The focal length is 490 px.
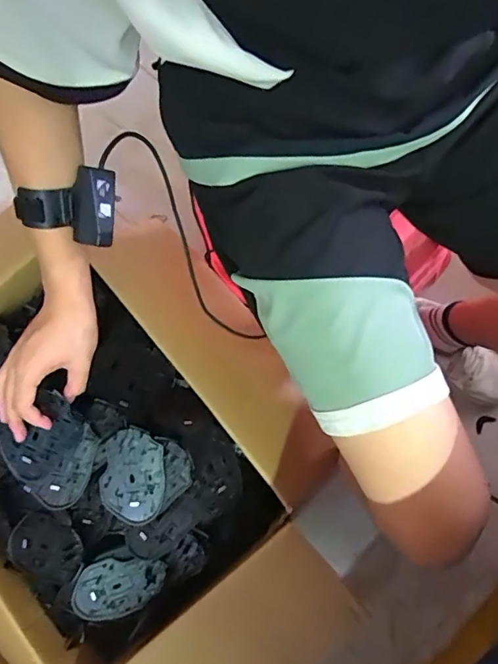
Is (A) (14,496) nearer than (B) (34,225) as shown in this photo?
No

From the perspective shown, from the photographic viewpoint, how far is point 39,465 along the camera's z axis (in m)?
0.56

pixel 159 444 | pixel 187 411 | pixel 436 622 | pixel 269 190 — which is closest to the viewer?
pixel 269 190

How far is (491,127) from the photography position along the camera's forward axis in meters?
0.47

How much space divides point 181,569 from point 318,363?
36.6cm

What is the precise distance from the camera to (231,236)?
0.49 m

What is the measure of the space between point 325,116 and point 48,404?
1.384ft

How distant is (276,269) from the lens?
1.483ft

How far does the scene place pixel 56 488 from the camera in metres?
0.58

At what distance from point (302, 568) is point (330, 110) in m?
0.53

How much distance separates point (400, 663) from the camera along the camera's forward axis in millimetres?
917

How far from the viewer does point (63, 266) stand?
48.5 centimetres

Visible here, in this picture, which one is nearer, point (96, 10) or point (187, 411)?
point (96, 10)

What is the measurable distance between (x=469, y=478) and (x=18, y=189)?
47.7 cm

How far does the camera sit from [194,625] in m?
0.72

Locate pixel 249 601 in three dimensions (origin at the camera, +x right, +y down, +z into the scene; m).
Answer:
(0.000, 0.383, 0.702)

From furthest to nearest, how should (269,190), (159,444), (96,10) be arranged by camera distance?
(159,444)
(269,190)
(96,10)

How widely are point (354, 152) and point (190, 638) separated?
67.9 centimetres

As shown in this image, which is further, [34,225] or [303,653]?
[303,653]

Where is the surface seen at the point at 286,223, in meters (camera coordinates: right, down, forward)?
(0.034, -0.098, 0.447)

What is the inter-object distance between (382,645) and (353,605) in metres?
0.41

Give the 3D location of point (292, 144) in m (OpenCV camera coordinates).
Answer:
(0.039, -0.165, 0.436)

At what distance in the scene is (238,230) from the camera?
0.48 meters
